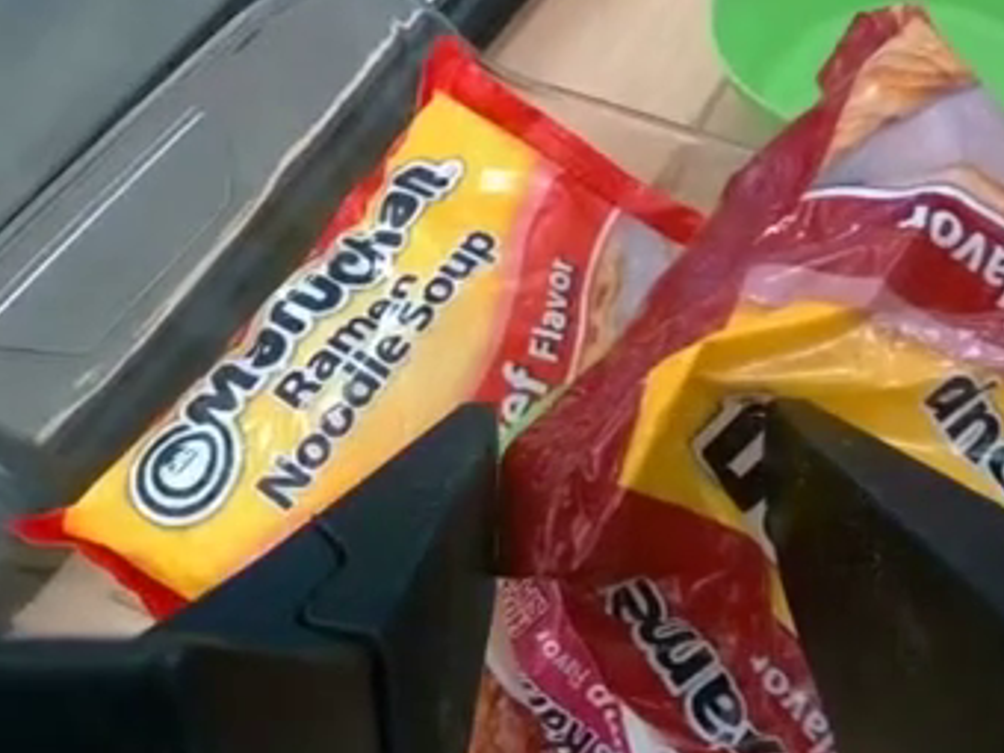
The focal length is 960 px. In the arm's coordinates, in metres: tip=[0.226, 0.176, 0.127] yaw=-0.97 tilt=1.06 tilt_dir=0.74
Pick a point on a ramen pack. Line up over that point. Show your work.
Ramen pack: pixel (910, 408)
Going straight down, the gripper lands at: (646, 436)
Offset right in the picture ~ 0.028 m
Offset up in the picture ~ -0.001 m
Picture right, in the arm's axes = (cos(yaw), sin(yaw)) = (cos(-0.97), sin(-0.97)) = (0.565, -0.825)
Picture up, in the arm's axes = (-sin(yaw), cos(yaw)) = (0.825, 0.565)
Move = offset right * picture right + offset up * picture up = 0.028 * (0.565, -0.825) + (-0.001) * (0.825, 0.565) = (0.015, -0.024) m
New position = tip + move = (0.226, 0.176) + (0.015, -0.024) = (0.241, 0.152) m
Length of the move = sqrt(0.015**2 + (-0.024)**2) = 0.028 m
Lined up already (within 0.02 m)? 0.028 >= 0.02, so no
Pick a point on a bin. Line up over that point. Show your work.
Bin: pixel (107, 290)
Going straight down, the gripper lands at: (646, 436)
Offset right in the picture ~ -0.139 m
Offset up in the picture ~ 0.091 m
Picture right, in the arm's axes = (cos(yaw), sin(yaw)) = (cos(-0.97), sin(-0.97)) = (0.565, -0.825)
Picture up, in the arm's axes = (-sin(yaw), cos(yaw)) = (0.825, 0.565)
Move = offset right * picture right + offset up * picture up = -0.139 * (0.565, -0.825) + 0.091 * (0.825, 0.565) = (-0.003, 0.166) m
New position = tip + move = (0.226, 0.176) + (-0.003, 0.166) = (0.223, 0.342) m
Length of the move = sqrt((-0.003)**2 + 0.166**2) = 0.166 m
Lined up already (within 0.02 m)? 0.166 >= 0.02, so no
